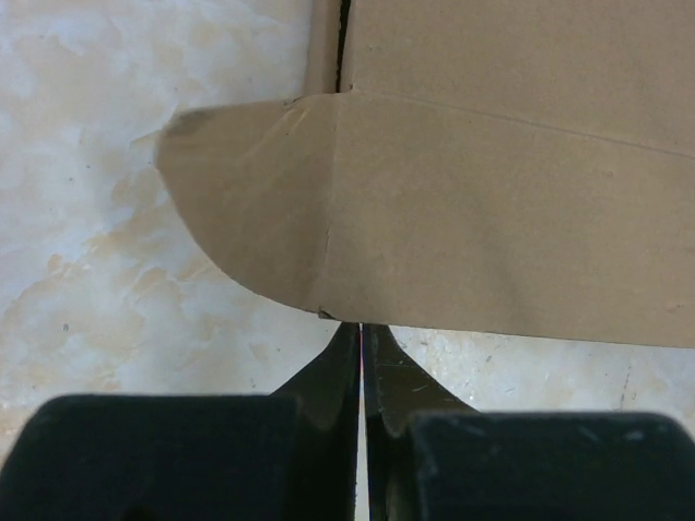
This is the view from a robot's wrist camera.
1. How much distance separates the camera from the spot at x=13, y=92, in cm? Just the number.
19.0
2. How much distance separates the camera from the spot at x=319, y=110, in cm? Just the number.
13.7
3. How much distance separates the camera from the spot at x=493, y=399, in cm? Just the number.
23.2
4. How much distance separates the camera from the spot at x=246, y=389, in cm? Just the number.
20.4
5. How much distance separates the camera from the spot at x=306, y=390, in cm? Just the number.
8.5
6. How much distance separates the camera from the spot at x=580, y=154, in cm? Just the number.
15.1
